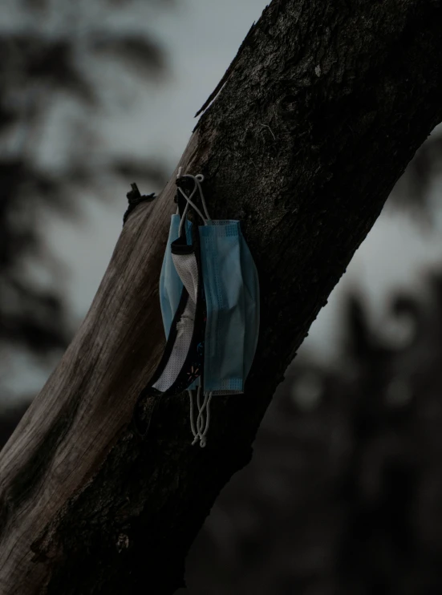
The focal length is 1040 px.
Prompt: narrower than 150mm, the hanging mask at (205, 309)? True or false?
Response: true

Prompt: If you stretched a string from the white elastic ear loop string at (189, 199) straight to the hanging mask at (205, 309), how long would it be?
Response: My estimate is 114mm.

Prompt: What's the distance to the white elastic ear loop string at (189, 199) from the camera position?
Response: That's 1059mm.

